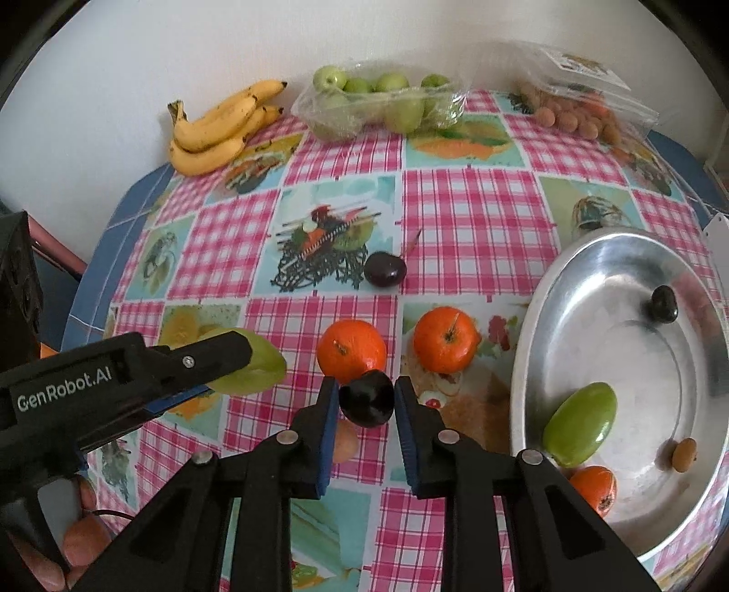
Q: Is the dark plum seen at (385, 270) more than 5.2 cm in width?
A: Nope
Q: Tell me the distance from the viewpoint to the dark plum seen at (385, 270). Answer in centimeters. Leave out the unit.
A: 18.0
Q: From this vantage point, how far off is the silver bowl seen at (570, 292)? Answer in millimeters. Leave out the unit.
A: 154
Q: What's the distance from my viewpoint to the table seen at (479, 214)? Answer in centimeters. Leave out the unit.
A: 19.8
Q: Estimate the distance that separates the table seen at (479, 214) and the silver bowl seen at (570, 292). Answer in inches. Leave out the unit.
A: 3.7
